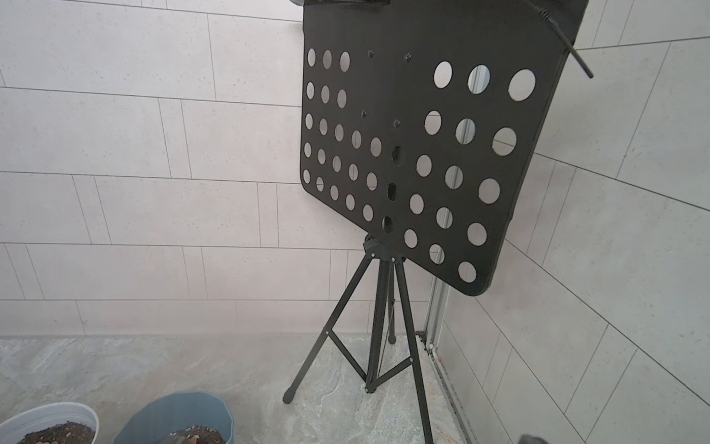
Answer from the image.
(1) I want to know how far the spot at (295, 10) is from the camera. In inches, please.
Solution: The camera is 23.1 inches from the spot at (295, 10).
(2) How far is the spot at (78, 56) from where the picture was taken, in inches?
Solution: 22.4 inches.
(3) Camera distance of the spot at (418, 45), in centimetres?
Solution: Estimated at 38.8 centimetres.
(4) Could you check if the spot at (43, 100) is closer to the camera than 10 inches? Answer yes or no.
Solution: no
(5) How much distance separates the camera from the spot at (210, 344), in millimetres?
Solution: Close to 706 millimetres.
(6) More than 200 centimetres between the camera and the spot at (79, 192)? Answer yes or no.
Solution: no
